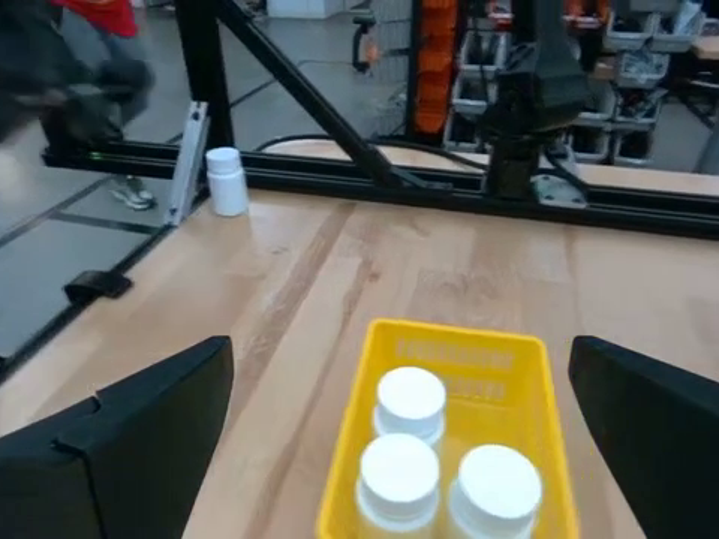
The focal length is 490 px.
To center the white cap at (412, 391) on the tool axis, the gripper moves 2.1 centimeters to the right and 9.2 centimeters down.
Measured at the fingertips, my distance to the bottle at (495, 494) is 13.5 centimeters.
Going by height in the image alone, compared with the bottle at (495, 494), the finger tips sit higher.
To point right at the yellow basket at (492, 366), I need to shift 8.1 centimeters to the right and 11.4 centimeters down.
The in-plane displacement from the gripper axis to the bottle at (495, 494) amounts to 5.1 centimeters to the right and 10.7 centimeters down.
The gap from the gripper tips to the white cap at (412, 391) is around 15.3 centimeters.
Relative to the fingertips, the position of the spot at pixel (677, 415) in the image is lower.
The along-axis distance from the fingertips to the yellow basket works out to 18.1 centimeters.
